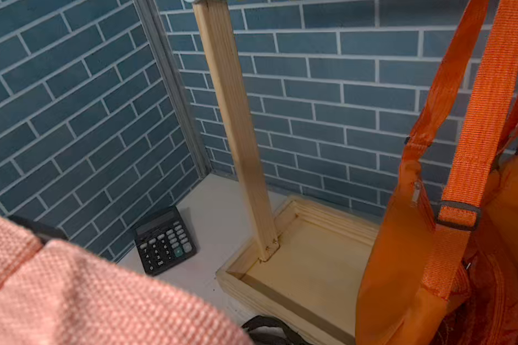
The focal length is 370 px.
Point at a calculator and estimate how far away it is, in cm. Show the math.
Location: (163, 240)
Opposite edges: (138, 252), (186, 228)
Size in the image = √((186 - 138)² + (252 - 228)²) = 54 px
Real size ≈ 11.7 cm
Depth = focal length × real size / size in the image = 370 × 11.7 / 54 = 80.2 cm
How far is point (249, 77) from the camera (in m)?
0.755
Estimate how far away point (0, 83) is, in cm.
64.6
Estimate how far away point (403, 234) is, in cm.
50.2
